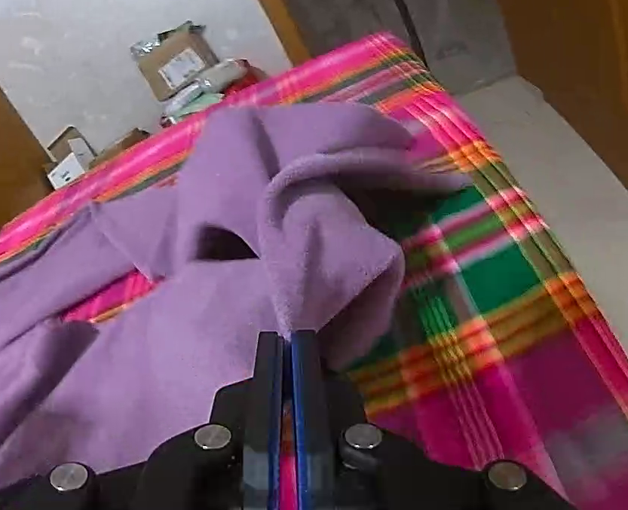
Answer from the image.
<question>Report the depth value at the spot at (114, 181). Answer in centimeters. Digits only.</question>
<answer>61.4</answer>
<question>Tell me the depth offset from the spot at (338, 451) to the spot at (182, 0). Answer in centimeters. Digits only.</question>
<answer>114.7</answer>
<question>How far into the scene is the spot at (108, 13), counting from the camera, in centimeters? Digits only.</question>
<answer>121.8</answer>
